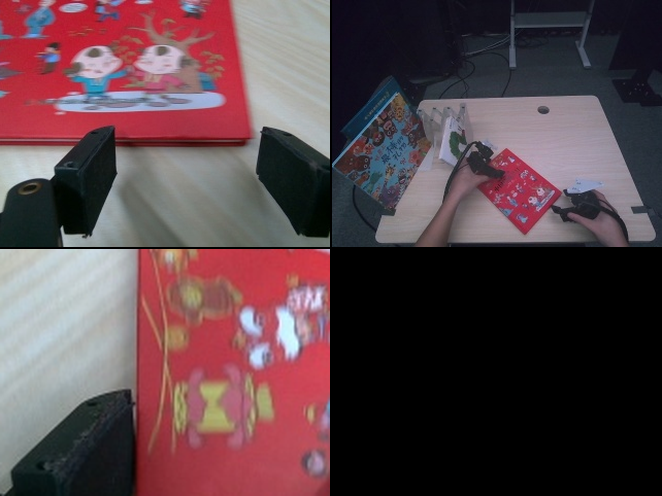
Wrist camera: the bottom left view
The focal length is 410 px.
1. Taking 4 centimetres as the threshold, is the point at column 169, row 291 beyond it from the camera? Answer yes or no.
yes
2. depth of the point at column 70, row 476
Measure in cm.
6.6 centimetres.
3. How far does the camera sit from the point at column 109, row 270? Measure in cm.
Its depth is about 12.9 centimetres.
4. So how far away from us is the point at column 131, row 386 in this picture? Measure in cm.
Depth: 10.9 centimetres.
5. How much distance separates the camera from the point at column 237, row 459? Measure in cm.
Estimated at 8.9 centimetres.
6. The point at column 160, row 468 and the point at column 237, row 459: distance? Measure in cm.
The distance is about 1.7 centimetres.
